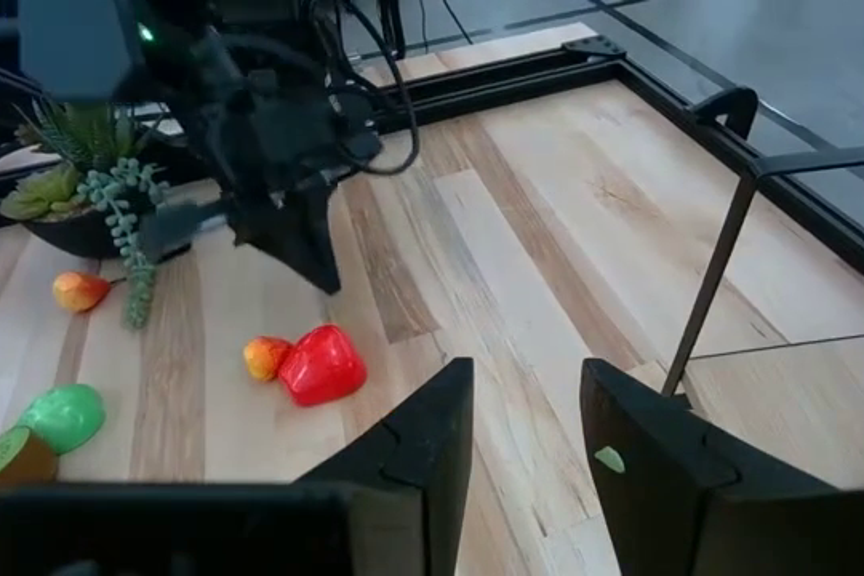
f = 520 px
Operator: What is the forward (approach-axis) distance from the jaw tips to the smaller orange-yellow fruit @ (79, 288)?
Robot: 28.9 cm
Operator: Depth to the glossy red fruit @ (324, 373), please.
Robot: 34.4 cm
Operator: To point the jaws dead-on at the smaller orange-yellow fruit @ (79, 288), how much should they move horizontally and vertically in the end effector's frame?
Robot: Left by 33.0 cm; down by 8.8 cm
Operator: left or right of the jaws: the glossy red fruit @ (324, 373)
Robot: Left
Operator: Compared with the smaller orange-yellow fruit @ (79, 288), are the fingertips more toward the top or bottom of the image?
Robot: Bottom
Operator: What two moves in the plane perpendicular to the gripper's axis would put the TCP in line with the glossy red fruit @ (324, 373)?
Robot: Left by 11.4 cm; down by 11.7 cm
